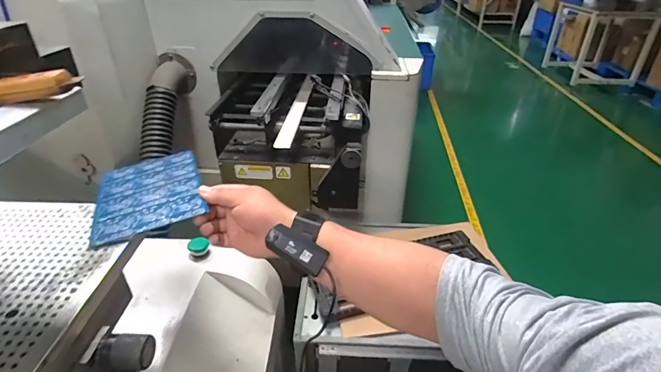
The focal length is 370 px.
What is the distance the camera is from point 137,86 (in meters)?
0.982

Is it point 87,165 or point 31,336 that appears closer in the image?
point 31,336

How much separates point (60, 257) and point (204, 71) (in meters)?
0.771

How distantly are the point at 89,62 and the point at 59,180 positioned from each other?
30.9cm

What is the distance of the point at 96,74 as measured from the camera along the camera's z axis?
88.0cm

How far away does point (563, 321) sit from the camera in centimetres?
30.7

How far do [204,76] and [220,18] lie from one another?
169 millimetres

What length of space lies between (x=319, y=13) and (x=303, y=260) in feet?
2.483

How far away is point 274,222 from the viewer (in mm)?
462

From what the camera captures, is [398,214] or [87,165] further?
[398,214]

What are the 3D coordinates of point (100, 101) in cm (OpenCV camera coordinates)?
(-56.3, -20.7, 91.7)

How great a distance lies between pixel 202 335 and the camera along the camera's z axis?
0.589m

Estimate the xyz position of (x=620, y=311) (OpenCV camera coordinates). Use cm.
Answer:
(21.9, 9.5, 28.3)

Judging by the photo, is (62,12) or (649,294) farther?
(649,294)

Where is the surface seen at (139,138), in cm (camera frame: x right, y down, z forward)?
(-50.1, -12.4, 98.5)

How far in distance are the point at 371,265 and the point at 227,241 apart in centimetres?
20.6

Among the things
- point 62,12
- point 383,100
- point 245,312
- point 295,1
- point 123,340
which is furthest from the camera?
point 383,100

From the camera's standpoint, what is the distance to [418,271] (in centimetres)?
42.6

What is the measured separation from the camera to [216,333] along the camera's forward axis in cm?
61.0

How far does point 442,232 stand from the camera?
1.019 meters

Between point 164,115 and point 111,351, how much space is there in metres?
0.733

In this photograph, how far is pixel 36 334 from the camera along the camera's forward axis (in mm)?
333

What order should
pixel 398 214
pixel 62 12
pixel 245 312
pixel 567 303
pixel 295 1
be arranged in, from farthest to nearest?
pixel 398 214
pixel 295 1
pixel 62 12
pixel 245 312
pixel 567 303
